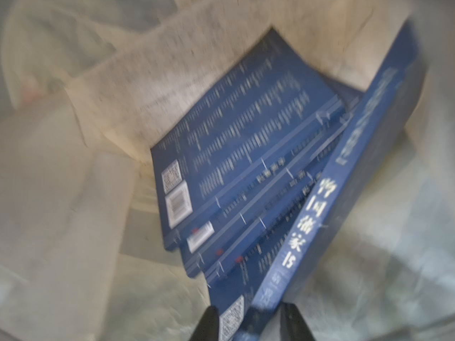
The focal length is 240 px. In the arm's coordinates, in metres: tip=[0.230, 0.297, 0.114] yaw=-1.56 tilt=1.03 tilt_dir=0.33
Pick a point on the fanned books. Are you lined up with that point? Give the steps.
Fanned books: pixel (251, 136)
Going straight down, the gripper lands at: (252, 309)
Gap right in the picture ≈ -0.018 m
Gap up in the picture ≈ 0.106 m
Picture right, in the arm's axes = (cos(yaw), sin(yaw)) = (cos(-1.56), sin(-1.56)) = (0.011, -1.000)
Picture up, in the arm's axes = (-sin(yaw), cos(yaw)) = (1.000, 0.011)
Move = gap right × picture right + gap up × picture up = -0.018 × (0.011, -1.000) + 0.106 × (1.000, 0.011) = (0.106, 0.019) m
Target = tip + move = (0.230, 0.297) + (0.106, 0.019) = (0.336, 0.316) m
Distance to move = √(0.106² + 0.019²) = 0.108 m
Lined up (within 0.02 m)? 0.108 ≥ 0.02, so no
